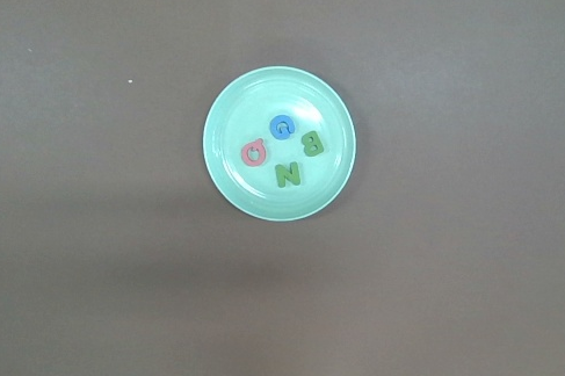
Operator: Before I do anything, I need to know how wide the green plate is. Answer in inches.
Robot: 7.7 inches
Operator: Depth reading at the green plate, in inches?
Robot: 23.5 inches
